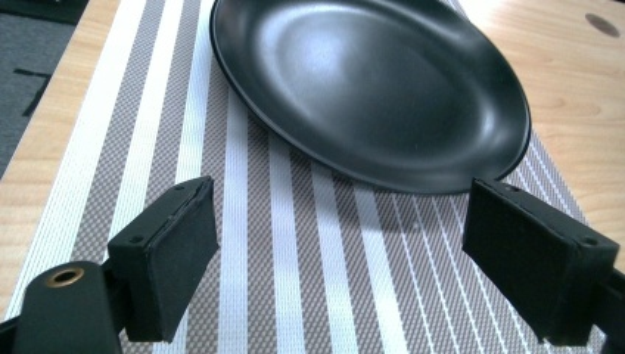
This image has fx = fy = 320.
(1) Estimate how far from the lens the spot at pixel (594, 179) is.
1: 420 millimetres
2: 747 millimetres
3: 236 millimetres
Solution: 3
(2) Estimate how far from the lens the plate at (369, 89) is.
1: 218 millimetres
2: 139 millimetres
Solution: 1
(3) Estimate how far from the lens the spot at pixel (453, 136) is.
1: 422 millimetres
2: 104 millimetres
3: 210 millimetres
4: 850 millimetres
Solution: 3
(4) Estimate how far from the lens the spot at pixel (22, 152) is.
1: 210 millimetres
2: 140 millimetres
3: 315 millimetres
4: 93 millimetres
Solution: 2
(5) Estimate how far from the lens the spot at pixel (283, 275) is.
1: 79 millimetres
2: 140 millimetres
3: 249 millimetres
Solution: 2
